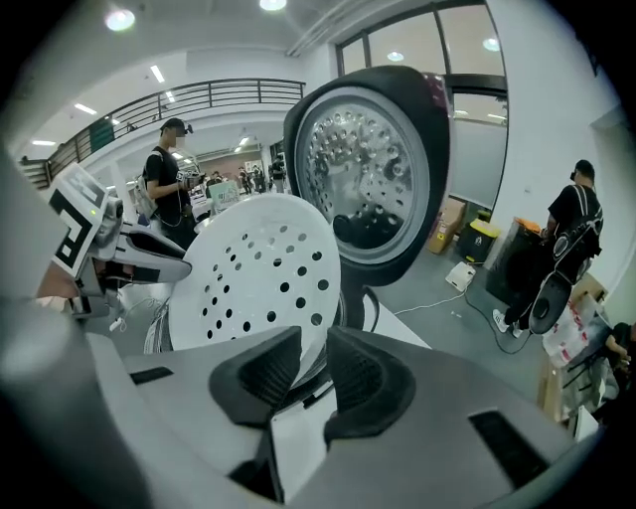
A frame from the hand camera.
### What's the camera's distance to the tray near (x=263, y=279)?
Roughly 15.2 cm.

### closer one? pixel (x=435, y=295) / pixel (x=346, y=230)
Pretty sure it's pixel (x=346, y=230).

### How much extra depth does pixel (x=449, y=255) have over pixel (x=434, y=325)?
70.9 cm behind.

